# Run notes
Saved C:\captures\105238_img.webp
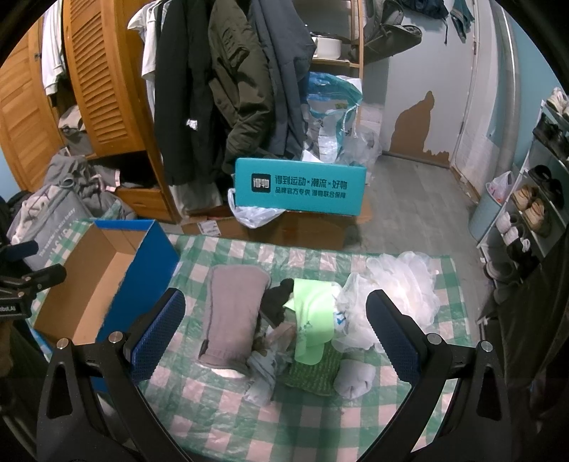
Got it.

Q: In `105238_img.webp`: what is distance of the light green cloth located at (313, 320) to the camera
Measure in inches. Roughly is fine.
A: approx. 12 inches
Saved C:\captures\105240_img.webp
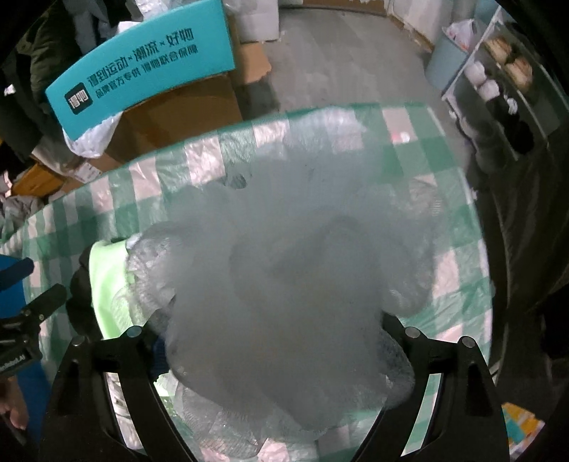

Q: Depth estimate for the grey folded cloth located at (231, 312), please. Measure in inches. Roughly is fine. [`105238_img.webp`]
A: approx. 12 inches
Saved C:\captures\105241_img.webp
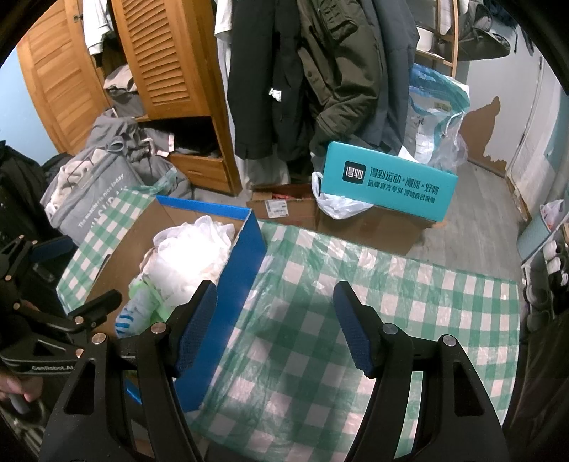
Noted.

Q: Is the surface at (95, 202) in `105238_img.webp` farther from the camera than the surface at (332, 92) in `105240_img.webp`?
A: yes
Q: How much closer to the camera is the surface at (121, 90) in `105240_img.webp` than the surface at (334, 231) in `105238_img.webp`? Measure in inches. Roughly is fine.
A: 17 inches
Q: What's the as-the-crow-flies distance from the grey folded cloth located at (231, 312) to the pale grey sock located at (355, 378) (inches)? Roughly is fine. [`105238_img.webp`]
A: approx. 8 inches
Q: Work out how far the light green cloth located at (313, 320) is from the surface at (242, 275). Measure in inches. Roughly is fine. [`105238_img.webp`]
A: approx. 6 inches
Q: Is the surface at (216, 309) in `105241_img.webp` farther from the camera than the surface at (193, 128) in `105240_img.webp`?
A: no
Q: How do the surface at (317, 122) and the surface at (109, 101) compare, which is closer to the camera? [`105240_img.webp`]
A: the surface at (317, 122)
